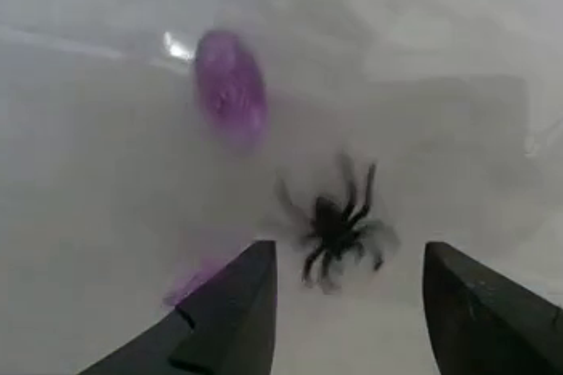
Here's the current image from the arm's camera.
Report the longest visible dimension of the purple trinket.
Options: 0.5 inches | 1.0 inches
1.0 inches

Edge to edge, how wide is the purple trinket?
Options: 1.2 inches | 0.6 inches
0.6 inches

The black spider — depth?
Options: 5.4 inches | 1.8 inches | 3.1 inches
5.4 inches

